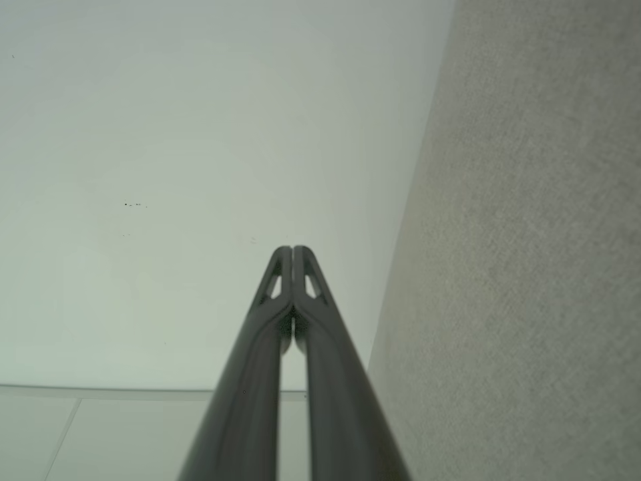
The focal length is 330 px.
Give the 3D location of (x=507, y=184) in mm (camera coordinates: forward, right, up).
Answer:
(219, 119, 36)

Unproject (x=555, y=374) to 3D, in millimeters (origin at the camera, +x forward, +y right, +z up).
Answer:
(181, 123, -70)

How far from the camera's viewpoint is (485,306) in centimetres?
24.0

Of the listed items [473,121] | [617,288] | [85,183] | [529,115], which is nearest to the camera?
[617,288]

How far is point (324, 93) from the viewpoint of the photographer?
1.787ft

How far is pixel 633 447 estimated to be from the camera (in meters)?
0.140

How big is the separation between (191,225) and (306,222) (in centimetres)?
24.5

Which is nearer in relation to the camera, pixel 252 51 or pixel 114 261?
pixel 252 51

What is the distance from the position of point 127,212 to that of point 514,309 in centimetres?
68.5

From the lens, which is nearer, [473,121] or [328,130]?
[473,121]

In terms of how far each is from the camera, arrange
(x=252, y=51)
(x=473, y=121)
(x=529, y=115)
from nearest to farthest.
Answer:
(x=529, y=115)
(x=473, y=121)
(x=252, y=51)

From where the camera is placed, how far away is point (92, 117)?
21.07 inches

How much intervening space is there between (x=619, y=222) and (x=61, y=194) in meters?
0.802

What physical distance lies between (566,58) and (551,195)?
0.070 m

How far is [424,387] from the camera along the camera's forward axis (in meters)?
0.348

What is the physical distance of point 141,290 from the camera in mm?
768

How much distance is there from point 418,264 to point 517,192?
0.173m

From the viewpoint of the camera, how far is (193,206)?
651 millimetres

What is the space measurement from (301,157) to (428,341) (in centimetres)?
39.7

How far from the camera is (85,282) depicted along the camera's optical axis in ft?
2.429

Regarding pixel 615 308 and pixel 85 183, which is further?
pixel 85 183

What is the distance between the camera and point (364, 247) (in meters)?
0.735

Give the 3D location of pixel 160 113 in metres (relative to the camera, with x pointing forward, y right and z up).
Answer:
(0.545, -0.279, 0.222)
